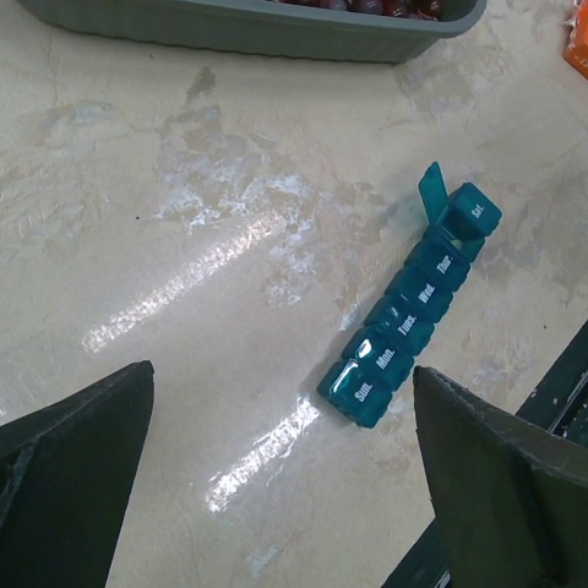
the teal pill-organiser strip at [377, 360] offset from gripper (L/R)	5.3 cm right.
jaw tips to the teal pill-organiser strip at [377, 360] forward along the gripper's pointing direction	9.1 cm.
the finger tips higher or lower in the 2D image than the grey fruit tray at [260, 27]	Lower.
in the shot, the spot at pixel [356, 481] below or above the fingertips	Below.
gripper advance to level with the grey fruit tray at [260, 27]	24.6 cm.
